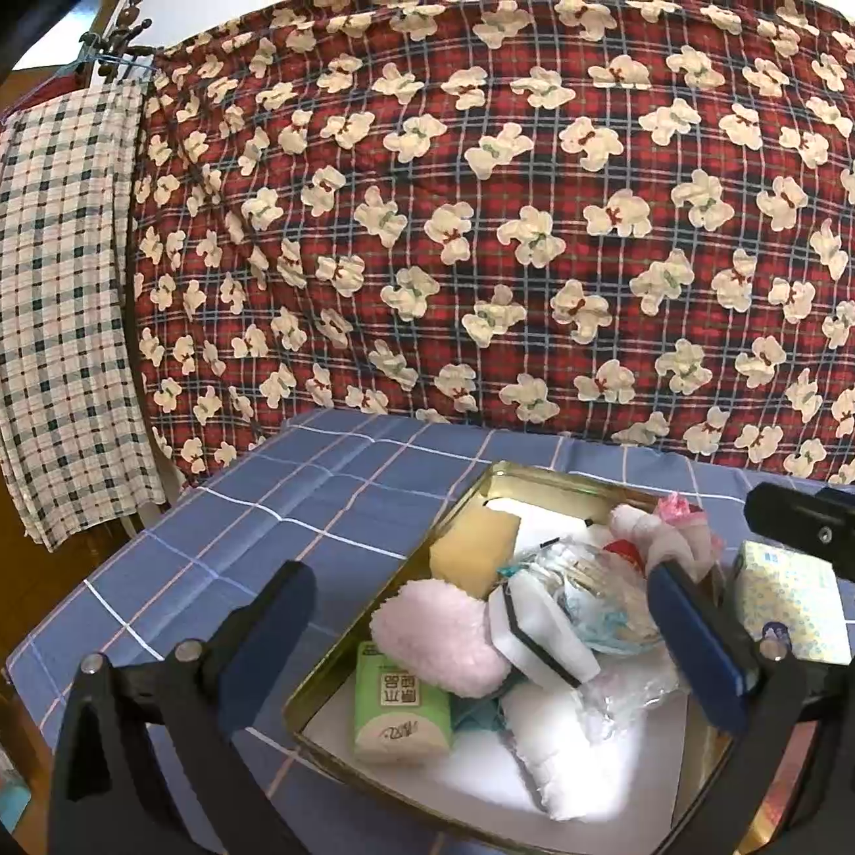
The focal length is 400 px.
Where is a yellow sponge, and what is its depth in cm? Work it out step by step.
Location: (475, 549)
Opposite edges: (443, 532), (507, 562)
Span in pixels = √((507 - 443)² + (562 - 532)²) = 71 px
True span ≈ 4.5 cm
Distance = focal length · true span / span in pixels = 400 · 4.5 / 71 = 25.4 cm
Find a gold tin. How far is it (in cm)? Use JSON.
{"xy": [333, 664], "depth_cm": 18.5}
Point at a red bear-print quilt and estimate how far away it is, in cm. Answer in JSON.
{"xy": [557, 230], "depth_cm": 39.6}
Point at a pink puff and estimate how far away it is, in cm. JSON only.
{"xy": [432, 631], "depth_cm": 17.8}
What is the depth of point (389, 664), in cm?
18.7
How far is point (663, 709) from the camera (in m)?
0.187
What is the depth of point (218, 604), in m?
0.245
